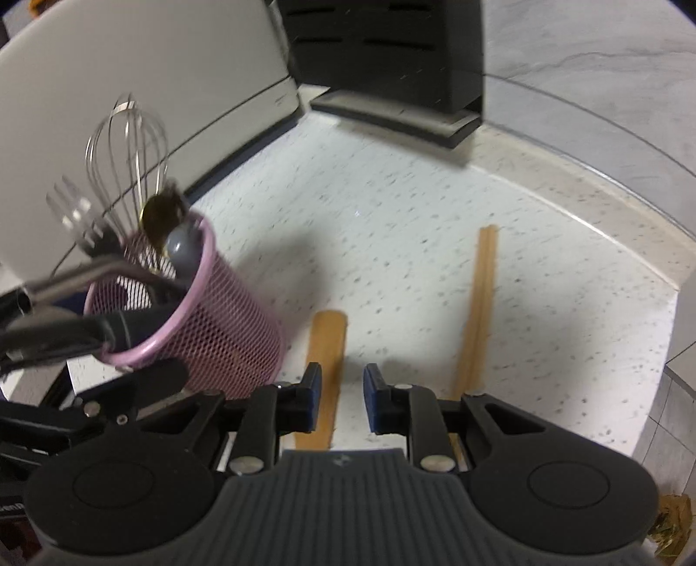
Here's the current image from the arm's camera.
Looking at this photo, what's the depth of pixel (x=445, y=121)?

0.205 meters

Judging by depth only, is pixel (x=514, y=76) nearer to the viewer than pixel (x=147, y=383)? (yes/no)

no

0.09 meters — is pixel (x=395, y=18) closer than that to the camera? (yes/no)

no

the depth at pixel (x=535, y=480)?

0.046 meters

Compare the depth of pixel (x=204, y=284) and pixel (x=112, y=450); which is closer to the camera?

pixel (x=112, y=450)

What's the spatial distance between pixel (x=535, y=480) and pixel (x=445, y=121)?

0.229 meters

